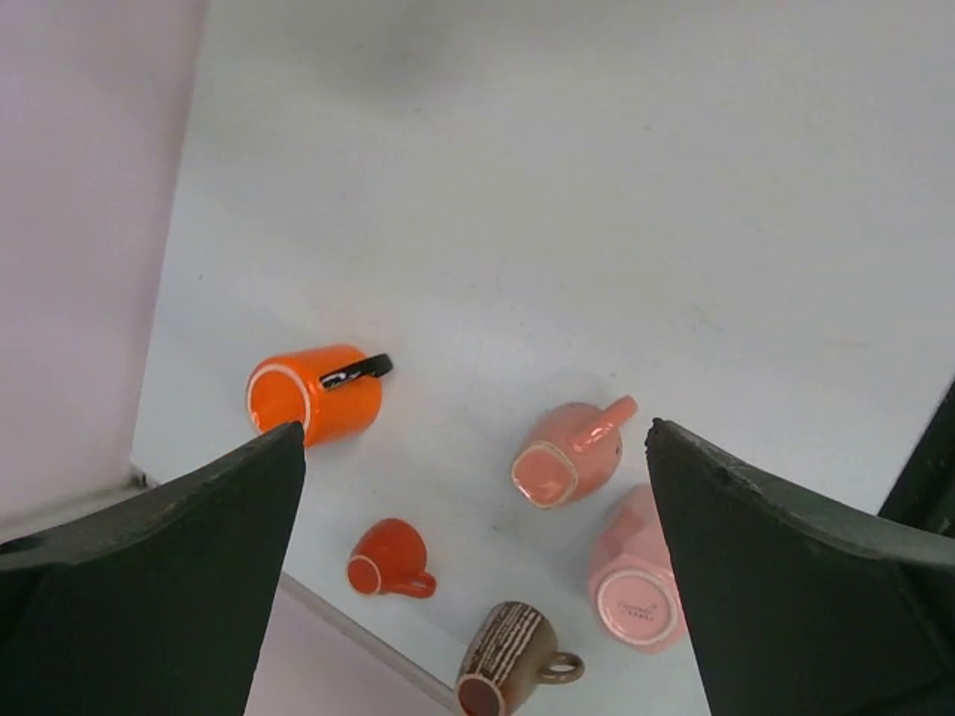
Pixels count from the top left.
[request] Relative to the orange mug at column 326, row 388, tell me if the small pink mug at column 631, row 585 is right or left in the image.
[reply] Right.
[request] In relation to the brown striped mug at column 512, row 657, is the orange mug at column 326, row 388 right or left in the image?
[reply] Left.
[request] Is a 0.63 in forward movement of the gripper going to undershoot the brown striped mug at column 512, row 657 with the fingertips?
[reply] Yes.
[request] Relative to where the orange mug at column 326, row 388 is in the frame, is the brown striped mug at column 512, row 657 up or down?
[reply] Down.
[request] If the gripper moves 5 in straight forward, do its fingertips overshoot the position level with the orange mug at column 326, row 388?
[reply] No.
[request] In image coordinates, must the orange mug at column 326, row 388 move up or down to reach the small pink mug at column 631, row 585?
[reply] Down.
